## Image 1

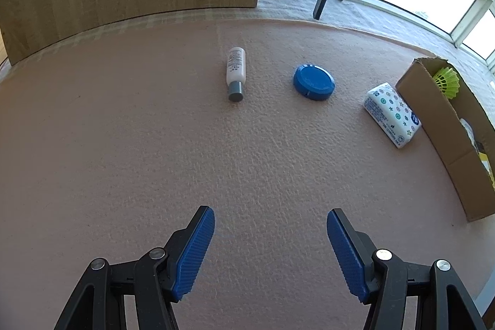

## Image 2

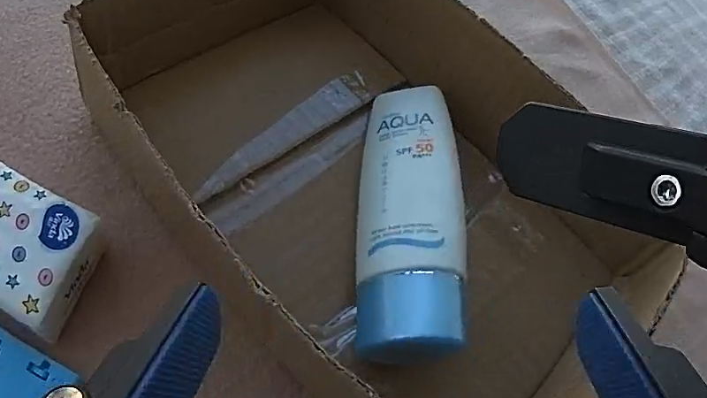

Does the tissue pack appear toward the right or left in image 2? left
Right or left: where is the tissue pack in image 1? right
